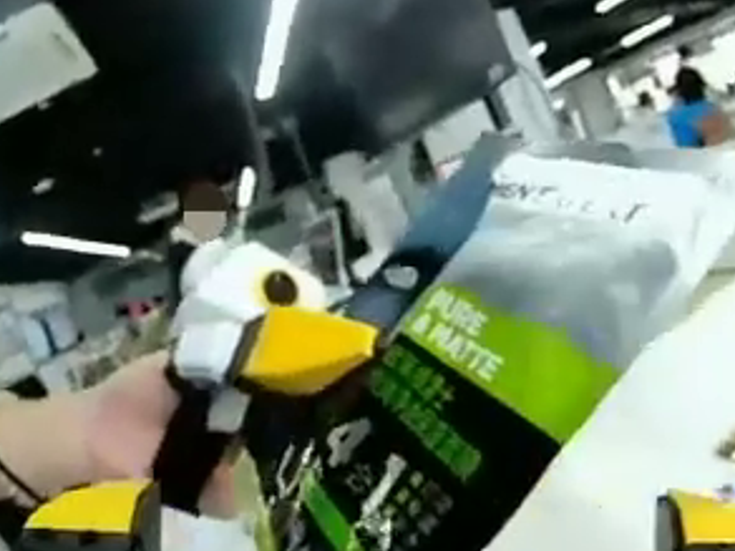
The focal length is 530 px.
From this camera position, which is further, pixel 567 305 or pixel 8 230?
pixel 8 230

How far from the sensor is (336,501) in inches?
5.34

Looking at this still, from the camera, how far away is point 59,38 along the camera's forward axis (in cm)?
228.9

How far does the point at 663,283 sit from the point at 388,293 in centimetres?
9.0

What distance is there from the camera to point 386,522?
0.12 meters

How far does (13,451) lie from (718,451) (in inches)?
23.25

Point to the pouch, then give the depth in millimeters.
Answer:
[499,340], 123 millimeters

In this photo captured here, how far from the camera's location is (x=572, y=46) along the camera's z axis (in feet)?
15.47

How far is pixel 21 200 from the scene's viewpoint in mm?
4441

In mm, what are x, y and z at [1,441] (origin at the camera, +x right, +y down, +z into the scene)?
(-227, 106, 260)

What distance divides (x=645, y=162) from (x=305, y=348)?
0.11m

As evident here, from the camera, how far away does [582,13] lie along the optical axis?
15.089ft

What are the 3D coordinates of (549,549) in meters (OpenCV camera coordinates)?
(0.165, 0.256, 0.424)

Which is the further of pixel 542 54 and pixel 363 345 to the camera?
pixel 542 54

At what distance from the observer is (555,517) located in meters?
0.47

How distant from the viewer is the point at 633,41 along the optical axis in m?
4.47

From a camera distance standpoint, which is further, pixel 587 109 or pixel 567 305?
pixel 587 109

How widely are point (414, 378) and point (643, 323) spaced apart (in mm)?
61
